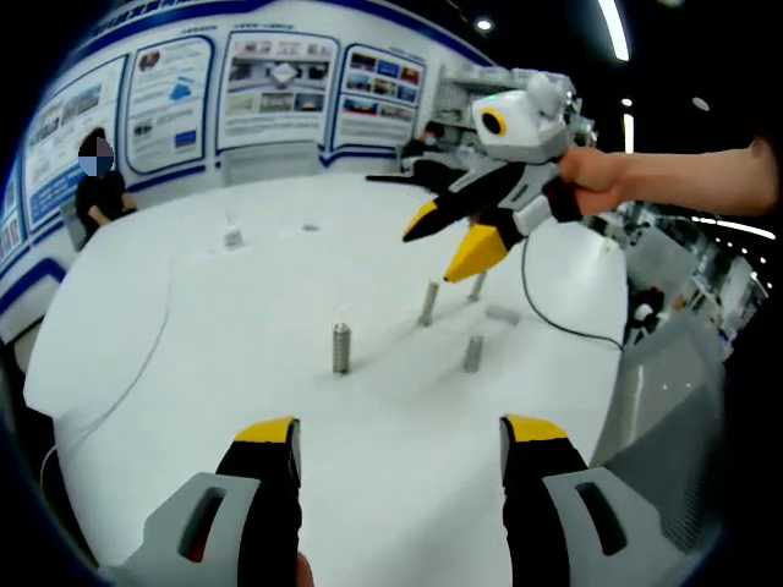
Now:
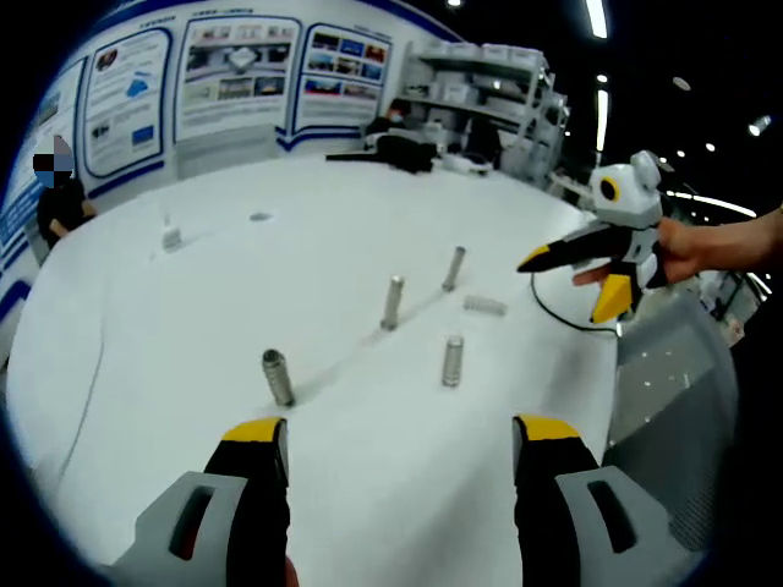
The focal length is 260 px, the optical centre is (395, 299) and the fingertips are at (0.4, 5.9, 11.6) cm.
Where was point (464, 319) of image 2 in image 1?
[485, 324]
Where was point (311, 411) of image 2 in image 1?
[354, 386]
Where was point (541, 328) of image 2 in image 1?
[548, 336]
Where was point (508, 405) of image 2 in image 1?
[515, 403]
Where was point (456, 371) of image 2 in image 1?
[476, 366]
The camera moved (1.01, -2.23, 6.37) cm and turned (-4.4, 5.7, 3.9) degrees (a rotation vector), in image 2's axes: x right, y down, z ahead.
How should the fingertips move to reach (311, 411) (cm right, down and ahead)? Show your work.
In image 1: (354, 386)
Lens distortion: too large to triangulate
Estimated depth ≈ 17.5 cm
Right of the camera ≈ -6.4 cm
Down from the camera ≈ 8.5 cm
Offset = (right, down, depth) - fingertips = (-6.4, 8.5, 17.5) - (0.4, 5.9, 11.6) = (-6.8, 2.6, 5.9) cm
Between the fingers? no
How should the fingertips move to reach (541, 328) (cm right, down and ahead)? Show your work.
In image 1: (548, 336)
Lens distortion: too large to triangulate
Estimated depth ≈ 29.5 cm
Right of the camera ≈ 18.7 cm
Down from the camera ≈ 3.8 cm
Offset = (right, down, depth) - fingertips = (18.7, 3.8, 29.5) - (0.4, 5.9, 11.6) = (18.3, -2.1, 17.9) cm
Between the fingers? no
